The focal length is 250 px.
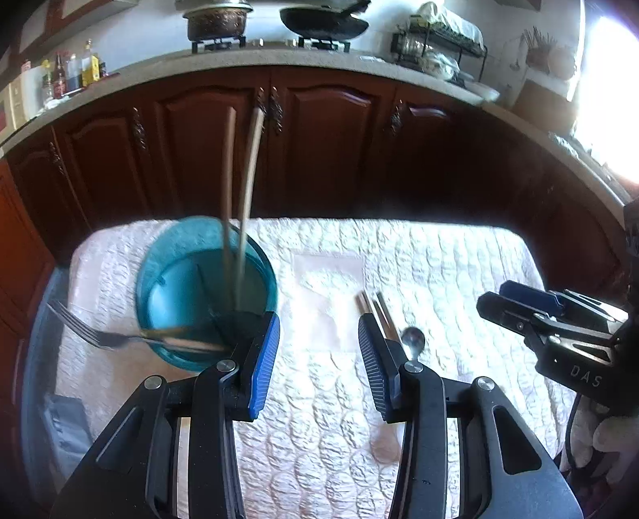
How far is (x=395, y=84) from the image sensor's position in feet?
2.057

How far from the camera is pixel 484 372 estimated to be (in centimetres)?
26.5

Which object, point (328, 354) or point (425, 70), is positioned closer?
point (328, 354)

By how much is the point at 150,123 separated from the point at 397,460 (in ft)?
3.063

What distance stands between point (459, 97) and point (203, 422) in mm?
1031

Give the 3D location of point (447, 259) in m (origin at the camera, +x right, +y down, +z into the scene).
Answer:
(0.206, -0.001, 0.365)

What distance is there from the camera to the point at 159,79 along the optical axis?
452mm

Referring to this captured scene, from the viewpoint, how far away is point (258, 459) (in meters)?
0.184

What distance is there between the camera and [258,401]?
0.235 ft

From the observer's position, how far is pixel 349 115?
0.698 meters

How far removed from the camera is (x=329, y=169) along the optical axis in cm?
83.9

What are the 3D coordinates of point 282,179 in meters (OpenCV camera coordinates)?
(-0.127, -0.277, 0.831)

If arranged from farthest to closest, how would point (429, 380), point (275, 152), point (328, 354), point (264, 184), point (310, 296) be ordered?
point (264, 184) → point (275, 152) → point (310, 296) → point (328, 354) → point (429, 380)

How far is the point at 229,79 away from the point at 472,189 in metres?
0.959

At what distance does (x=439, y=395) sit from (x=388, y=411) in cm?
1.7

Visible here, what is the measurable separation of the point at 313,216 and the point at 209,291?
0.796 m

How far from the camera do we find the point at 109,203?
677 millimetres

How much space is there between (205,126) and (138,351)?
653mm

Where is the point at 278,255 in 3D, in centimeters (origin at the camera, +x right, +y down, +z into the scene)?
(-5.4, -0.5, 32.7)

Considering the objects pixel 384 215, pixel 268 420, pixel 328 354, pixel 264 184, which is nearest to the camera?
pixel 268 420

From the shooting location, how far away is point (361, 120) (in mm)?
716

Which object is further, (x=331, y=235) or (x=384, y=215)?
(x=384, y=215)
